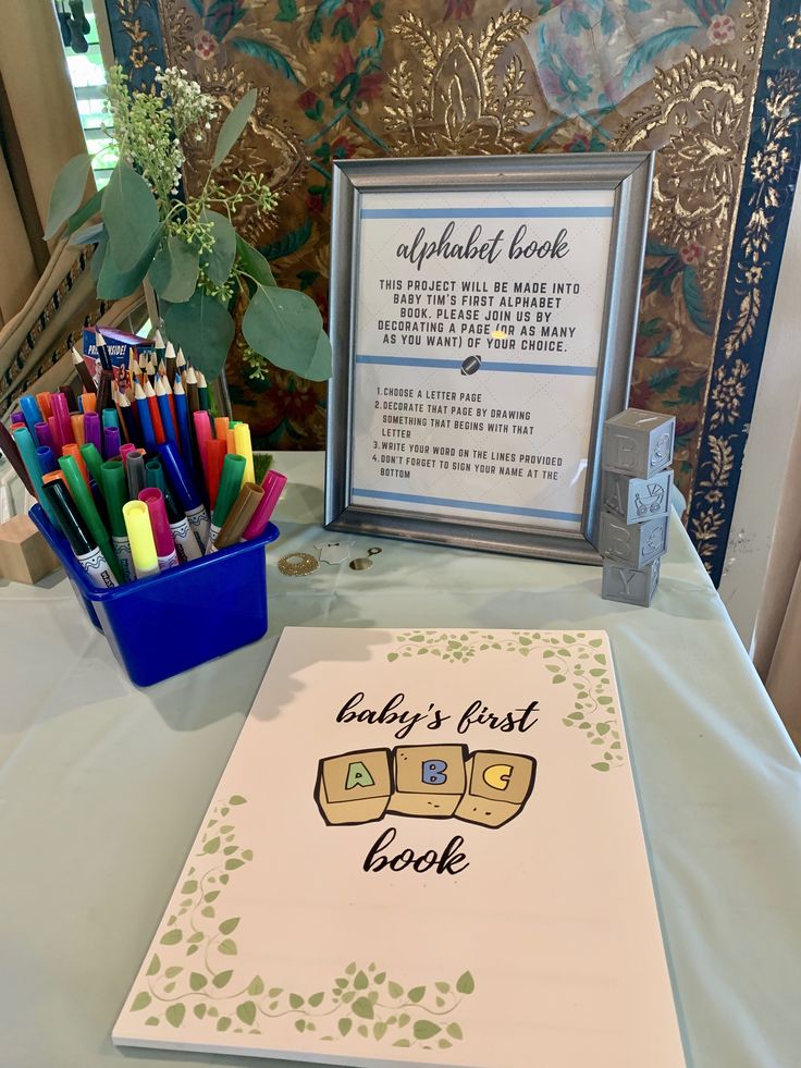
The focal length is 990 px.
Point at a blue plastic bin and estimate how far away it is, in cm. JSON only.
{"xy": [176, 606], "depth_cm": 68.4}
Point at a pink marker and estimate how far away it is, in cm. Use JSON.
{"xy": [160, 528], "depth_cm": 67.3}
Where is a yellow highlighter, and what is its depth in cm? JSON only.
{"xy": [140, 538], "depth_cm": 65.4}
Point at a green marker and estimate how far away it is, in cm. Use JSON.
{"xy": [89, 512], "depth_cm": 67.2}
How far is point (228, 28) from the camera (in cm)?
88.9
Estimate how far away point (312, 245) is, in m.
0.973
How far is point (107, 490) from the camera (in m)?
0.675
